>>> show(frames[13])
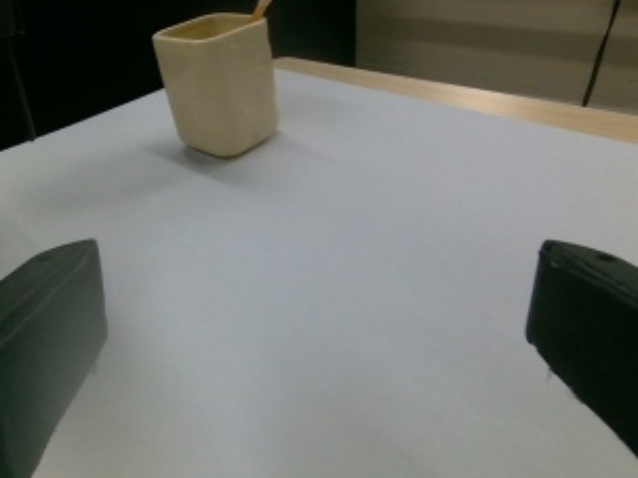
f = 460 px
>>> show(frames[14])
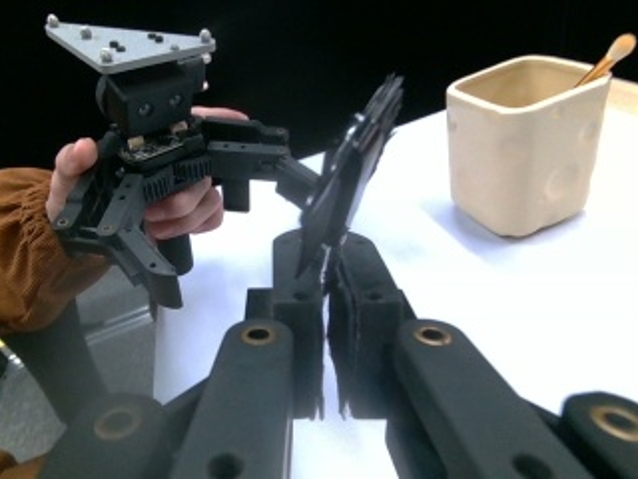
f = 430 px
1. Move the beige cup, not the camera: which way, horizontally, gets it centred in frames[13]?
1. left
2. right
2
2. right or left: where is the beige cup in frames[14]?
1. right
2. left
1
